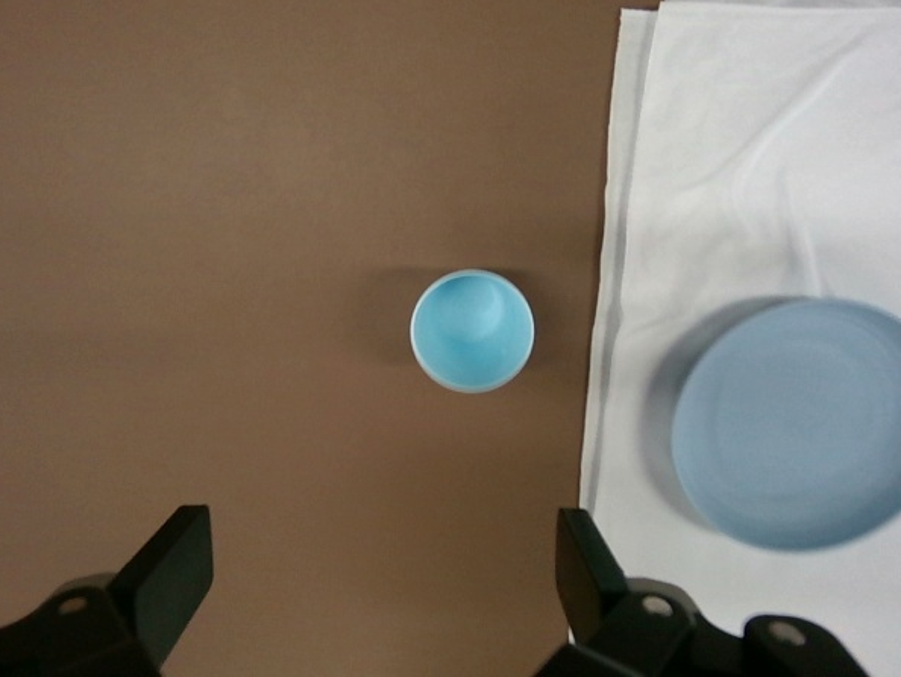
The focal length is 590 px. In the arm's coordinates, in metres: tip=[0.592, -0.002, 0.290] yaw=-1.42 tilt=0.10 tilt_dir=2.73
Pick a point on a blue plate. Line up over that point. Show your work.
Blue plate: at (787, 412)
Where the gripper would land: (423, 352)
Error right in the image ≈ 0.273 m
Error up in the image ≈ -0.062 m
Image right, in the arm's axes = (cos(yaw), sin(yaw)) = (cos(-1.42), sin(-1.42)) = (0.150, -0.989)
Image up, in the arm's axes = (-sin(yaw), cos(yaw)) = (0.989, 0.150)
Move = error right · image right + error up · image up = 0.273 · (0.150, -0.989) + (-0.062) · (0.989, 0.150) = (-0.020, -0.279) m
New position = tip + move = (0.592, -0.002) + (-0.020, -0.279) = (0.572, -0.281) m
Length of the move = √((-0.020)² + (-0.279)²) = 0.280 m
Lined up before the move (within 0.02 m)? 0.280 ≥ 0.02, so no
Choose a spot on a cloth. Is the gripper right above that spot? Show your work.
Cloth: at (754, 138)
Where the gripper would land: (423, 352)
Error right in the image ≈ 0.232 m
Error up in the image ≈ 0.139 m
Image right, in the arm's axes = (cos(yaw), sin(yaw)) = (cos(-1.42), sin(-1.42)) = (0.150, -0.989)
Image up, in the arm's axes = (-sin(yaw), cos(yaw)) = (0.989, 0.150)
Move = error right · image right + error up · image up = 0.232 · (0.150, -0.989) + 0.139 · (0.989, 0.150) = (0.172, -0.209) m
New position = tip + move = (0.592, -0.002) + (0.172, -0.209) = (0.764, -0.211) m
Length of the move = √(0.172² + (-0.209)²) = 0.271 m
Lined up (within 0.02 m)? 0.271 ≥ 0.02, so no
